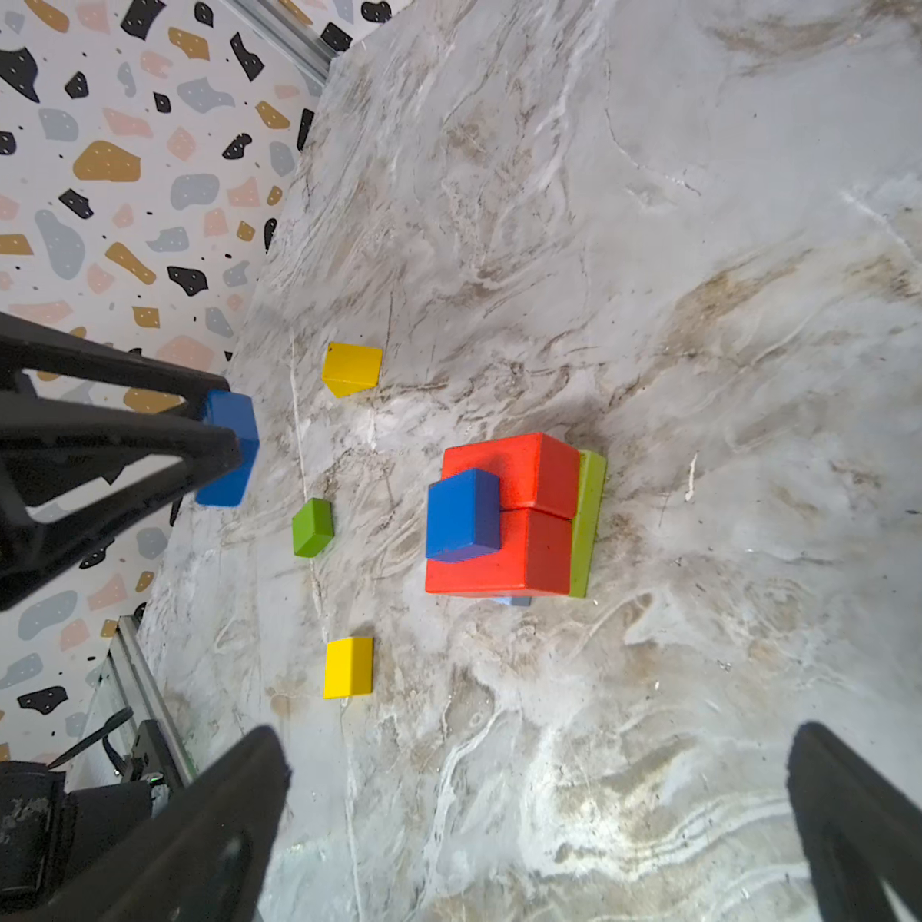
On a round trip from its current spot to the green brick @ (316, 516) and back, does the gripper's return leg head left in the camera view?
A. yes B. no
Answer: B
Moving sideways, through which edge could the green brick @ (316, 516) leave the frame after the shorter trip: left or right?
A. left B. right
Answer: A
